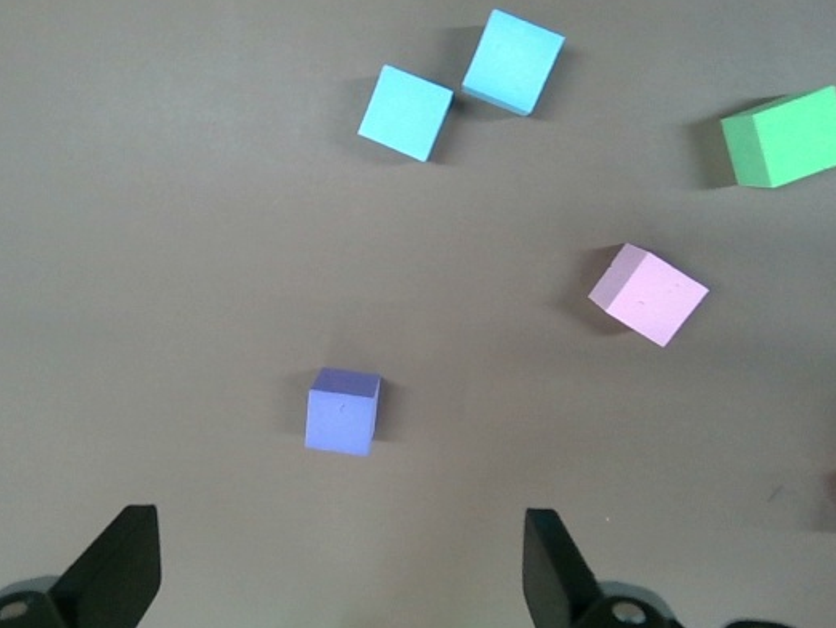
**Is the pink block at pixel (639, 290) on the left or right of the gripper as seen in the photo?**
Right!

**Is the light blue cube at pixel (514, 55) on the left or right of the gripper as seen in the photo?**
Right!

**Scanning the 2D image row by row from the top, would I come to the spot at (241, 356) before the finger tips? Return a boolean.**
True.

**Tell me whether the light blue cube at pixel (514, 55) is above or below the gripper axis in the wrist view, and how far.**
Go 23.3 cm up.

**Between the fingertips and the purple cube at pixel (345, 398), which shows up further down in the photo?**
The fingertips are further down in the photo.

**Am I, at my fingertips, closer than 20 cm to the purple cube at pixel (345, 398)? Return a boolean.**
false

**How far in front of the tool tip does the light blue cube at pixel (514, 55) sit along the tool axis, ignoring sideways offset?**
The light blue cube at pixel (514, 55) is 34.4 cm ahead.

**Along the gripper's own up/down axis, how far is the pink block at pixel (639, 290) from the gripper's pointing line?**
I'd say 4.7 cm up.

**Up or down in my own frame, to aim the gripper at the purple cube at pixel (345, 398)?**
For pointing at the purple cube at pixel (345, 398), the required vertical shift in the gripper's frame is down.

